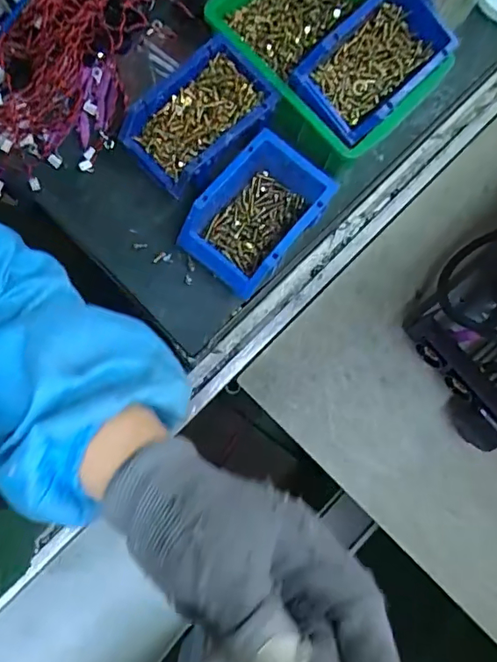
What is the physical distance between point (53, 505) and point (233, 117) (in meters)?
0.468

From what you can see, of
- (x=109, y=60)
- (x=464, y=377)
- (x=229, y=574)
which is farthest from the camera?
(x=109, y=60)

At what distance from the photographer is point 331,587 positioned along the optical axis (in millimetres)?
219

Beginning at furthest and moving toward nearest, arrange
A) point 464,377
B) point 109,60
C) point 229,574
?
point 109,60 > point 464,377 > point 229,574

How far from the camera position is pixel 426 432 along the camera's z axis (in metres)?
0.600

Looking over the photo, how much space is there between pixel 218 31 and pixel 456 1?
0.277m

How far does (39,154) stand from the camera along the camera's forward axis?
23.52 inches

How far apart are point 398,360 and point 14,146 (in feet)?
1.726

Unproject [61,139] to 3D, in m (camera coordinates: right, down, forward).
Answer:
(-0.225, -0.231, 0.596)

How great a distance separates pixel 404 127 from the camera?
641 mm

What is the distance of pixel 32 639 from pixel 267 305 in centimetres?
45.8

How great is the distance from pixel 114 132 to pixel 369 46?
1.061ft

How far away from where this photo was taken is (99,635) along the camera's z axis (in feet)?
1.800

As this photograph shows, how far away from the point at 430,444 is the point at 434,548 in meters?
0.117

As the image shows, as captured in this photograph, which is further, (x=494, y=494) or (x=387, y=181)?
(x=387, y=181)

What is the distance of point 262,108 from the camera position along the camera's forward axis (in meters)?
0.571

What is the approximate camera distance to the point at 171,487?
238 millimetres

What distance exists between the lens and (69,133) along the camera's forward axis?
0.601 meters

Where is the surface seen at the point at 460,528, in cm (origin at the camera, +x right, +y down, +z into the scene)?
(24.3, 22.6, 58.8)

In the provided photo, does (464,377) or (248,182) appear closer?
(464,377)

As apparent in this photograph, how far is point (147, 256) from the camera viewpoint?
0.601 m

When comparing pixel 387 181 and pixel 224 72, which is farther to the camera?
pixel 387 181

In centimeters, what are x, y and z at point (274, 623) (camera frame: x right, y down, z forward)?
(1.0, 11.5, 20.1)
